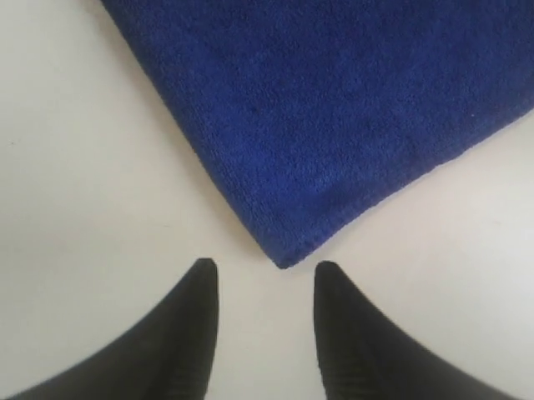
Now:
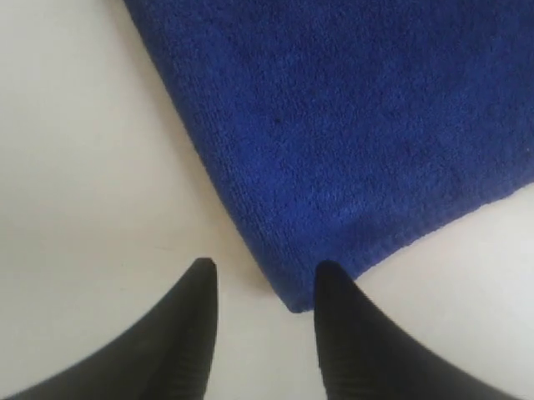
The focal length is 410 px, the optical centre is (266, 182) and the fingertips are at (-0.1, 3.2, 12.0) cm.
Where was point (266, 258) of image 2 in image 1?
[254, 224]
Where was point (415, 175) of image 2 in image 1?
[376, 145]
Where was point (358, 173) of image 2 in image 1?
[327, 148]
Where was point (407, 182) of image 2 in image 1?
[370, 152]
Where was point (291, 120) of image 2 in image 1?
[266, 107]
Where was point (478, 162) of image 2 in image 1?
[429, 130]
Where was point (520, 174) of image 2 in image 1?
[467, 137]
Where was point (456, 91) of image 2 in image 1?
[405, 70]
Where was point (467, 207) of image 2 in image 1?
[423, 168]
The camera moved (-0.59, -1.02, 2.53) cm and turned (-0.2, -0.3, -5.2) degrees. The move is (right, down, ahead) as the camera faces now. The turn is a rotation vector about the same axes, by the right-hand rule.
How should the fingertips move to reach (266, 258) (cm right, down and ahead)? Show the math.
Same point in image 1: (254, 224)
Lens distortion: small
Without the rotation = (254, 224) rotated by (0.2, 0.3, 5.2) degrees = (252, 221)
Shift in y = 221 - 258 = -37 px
Pixels from centre = 221 - 182 = 39 px
Depth = (focal length * move down - pixels from centre * move ahead) / shift = (410 * (-1.02) - 39 * 2.53) / (-37) = (-418.2 - 98.67) / (-37) = -516.87 / (-37) = 14.0 cm
Right of the camera = (x - centre x) * depth / focal length = (266 - 266) * 14.0 / 410 = 0.0 cm
Down from the camera = (y - centre y) * depth / focal length = (258 - 182) * 14.0 / 410 = 2.6 cm
From the fingertips = (right, down, depth) - fingertips = (0.0, 2.6, 14.0) - (-0.1, 3.2, 12.0) = (0.1, -0.6, 2.0) cm
Is that point where the fingertips would close? no
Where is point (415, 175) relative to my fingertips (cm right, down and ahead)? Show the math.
Same point in image 1: (376, 145)
Lens distortion: small
Without the rotation = (376, 145) rotated by (0.2, 0.3, 5.2) degrees = (381, 154)
Shift in x = 381 - 415 = -34 px
Pixels from centre = 381 - 266 = 115 px
Depth = (focal length * move right - pixels from centre * move ahead) / shift = (410 * (-0.59) - 115 * 2.53) / (-34) = (-241.9 - 290.95) / (-34) = -532.85 / (-34) = 15.7 cm
Right of the camera = (x - centre x) * depth / focal length = (415 - 266) * 15.7 / 410 = 5.7 cm
Down from the camera = (y - centre y) * depth / focal length = (175 - 182) * 15.7 / 410 = -0.3 cm
From the fingertips = (right, down, depth) - fingertips = (5.7, -0.3, 15.7) - (-0.1, 3.2, 12.0) = (5.8, -3.5, 3.7) cm
Is that point where the fingertips would close? no
